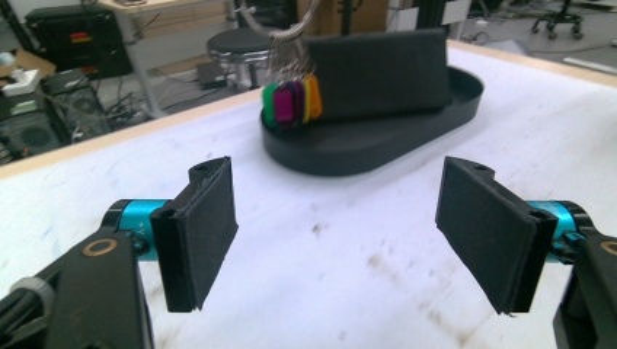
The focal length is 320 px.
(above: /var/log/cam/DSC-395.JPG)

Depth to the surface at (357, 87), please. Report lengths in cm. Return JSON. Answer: {"value_cm": 37.2}
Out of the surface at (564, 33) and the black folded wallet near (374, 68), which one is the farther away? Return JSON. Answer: {"value": "surface at (564, 33)"}
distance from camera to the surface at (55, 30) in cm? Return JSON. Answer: {"value_cm": 201.6}
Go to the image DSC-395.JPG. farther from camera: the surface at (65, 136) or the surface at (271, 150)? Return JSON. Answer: {"value": "surface at (65, 136)"}
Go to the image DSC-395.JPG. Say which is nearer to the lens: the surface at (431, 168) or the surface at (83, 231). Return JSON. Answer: {"value": "surface at (83, 231)"}
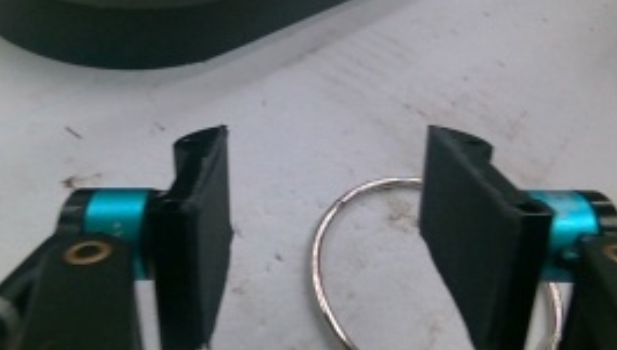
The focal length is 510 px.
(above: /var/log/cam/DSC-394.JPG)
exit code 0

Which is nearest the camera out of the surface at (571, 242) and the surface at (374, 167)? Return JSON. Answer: {"value": "surface at (571, 242)"}
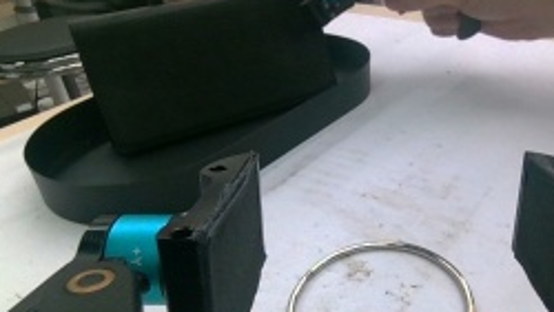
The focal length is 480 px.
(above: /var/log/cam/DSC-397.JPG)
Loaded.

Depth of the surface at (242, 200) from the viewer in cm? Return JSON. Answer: {"value_cm": 9.4}
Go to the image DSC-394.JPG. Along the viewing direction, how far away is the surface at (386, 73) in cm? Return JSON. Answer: {"value_cm": 25.1}
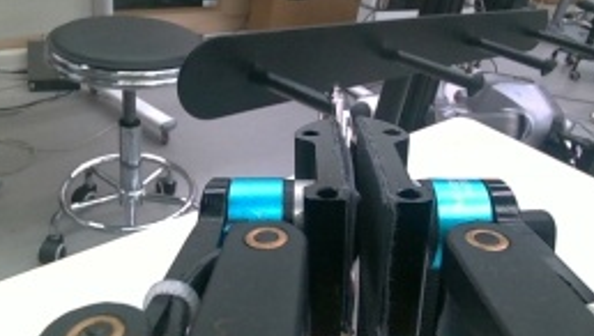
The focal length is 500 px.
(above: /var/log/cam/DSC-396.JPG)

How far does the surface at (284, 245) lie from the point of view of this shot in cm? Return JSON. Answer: {"value_cm": 7.3}
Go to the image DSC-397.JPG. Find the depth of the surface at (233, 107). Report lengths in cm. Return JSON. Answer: {"value_cm": 40.2}
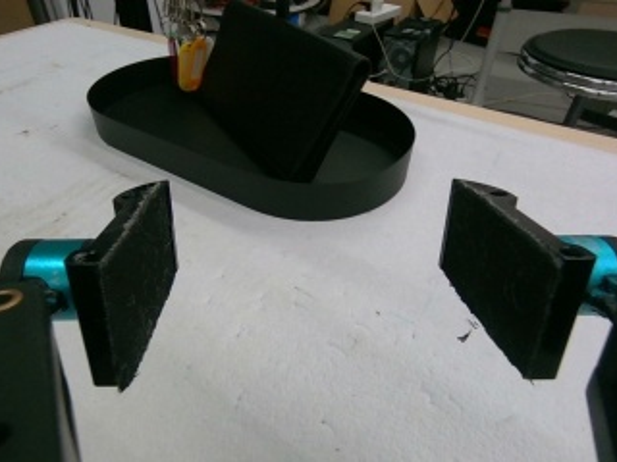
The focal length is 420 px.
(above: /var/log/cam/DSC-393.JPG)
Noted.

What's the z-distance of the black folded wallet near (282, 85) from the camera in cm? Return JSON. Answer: {"value_cm": 31.2}
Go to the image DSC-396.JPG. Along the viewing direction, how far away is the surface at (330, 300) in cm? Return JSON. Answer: {"value_cm": 8.7}
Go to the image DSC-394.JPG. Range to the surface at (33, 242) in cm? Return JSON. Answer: {"value_cm": 15.0}
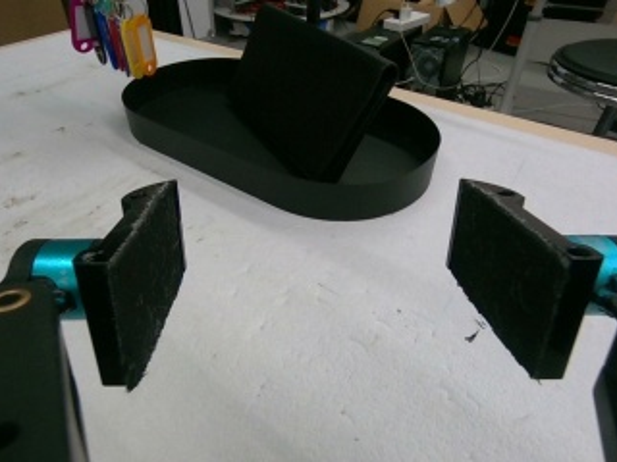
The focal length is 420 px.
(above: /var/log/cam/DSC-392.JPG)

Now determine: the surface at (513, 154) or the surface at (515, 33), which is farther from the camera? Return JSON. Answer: {"value": "surface at (515, 33)"}
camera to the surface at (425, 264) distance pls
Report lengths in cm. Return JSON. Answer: {"value_cm": 25.5}
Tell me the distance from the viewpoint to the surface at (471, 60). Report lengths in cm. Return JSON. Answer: {"value_cm": 217.5}
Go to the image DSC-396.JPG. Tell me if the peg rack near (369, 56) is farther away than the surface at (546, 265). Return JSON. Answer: {"value": true}
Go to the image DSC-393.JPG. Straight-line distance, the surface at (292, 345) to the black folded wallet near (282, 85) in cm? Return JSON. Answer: {"value_cm": 19.7}
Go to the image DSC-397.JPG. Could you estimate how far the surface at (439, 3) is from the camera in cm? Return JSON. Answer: {"value_cm": 37.4}
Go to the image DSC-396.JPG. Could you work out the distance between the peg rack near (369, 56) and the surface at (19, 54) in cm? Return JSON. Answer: {"value_cm": 231.6}
